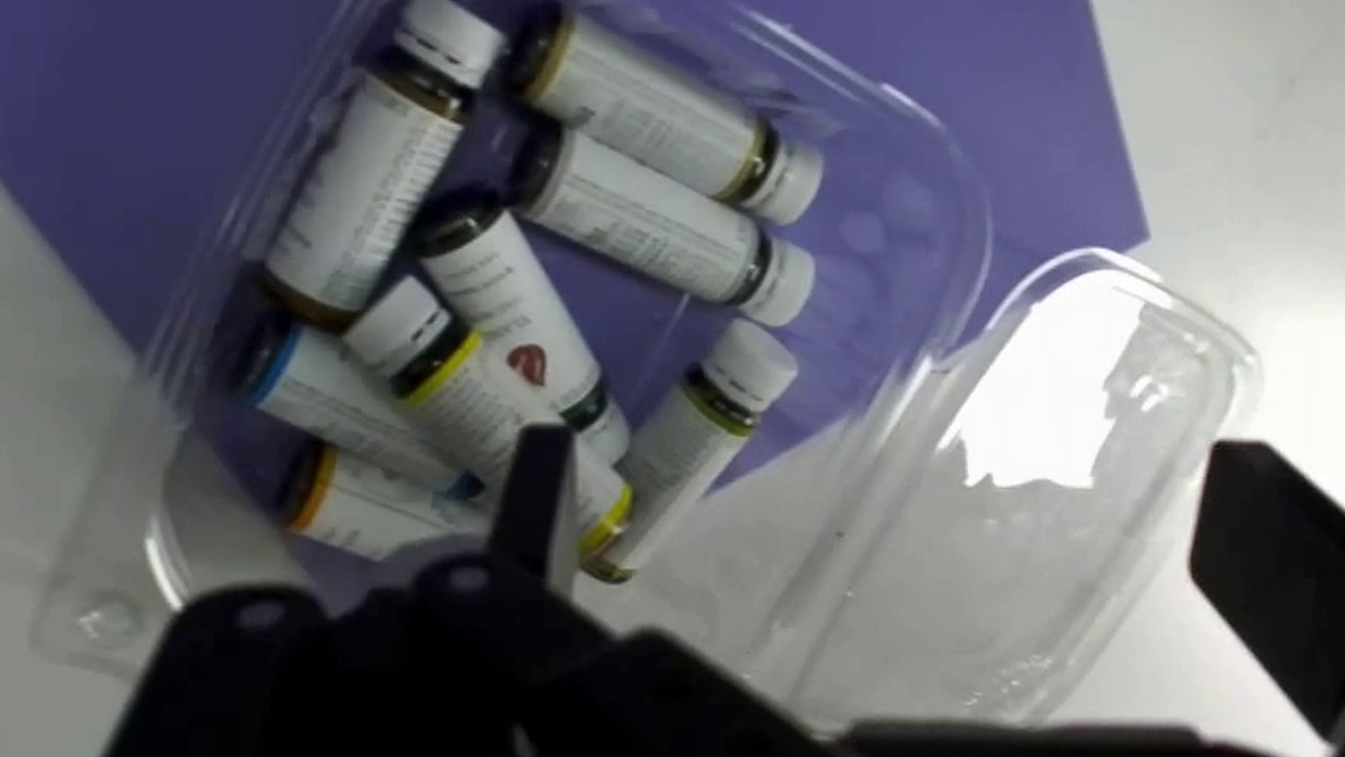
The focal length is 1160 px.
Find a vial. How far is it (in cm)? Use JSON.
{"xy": [588, 78], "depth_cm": 25.8}
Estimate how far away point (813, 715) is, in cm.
38.8
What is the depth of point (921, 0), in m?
0.301
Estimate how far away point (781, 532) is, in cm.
35.4
